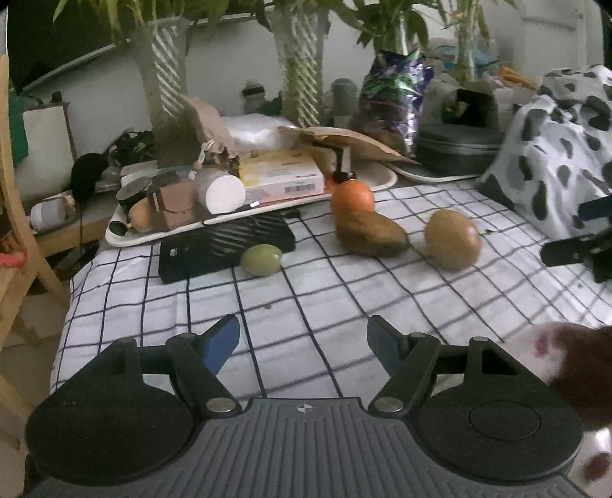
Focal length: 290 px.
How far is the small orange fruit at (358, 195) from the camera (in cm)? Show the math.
True size ~ 4.6 cm
Endpoints: (332, 196), (373, 195)
Size in pixels = sqrt((373 - 332)**2 + (196 - 195)**2) = 41 px
Distance = focal length * true size / size in pixels = 290 * 4.6 / 41 = 32.5 cm
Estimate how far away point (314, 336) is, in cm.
20.7
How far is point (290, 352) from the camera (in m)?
0.196
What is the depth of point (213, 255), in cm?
27.4
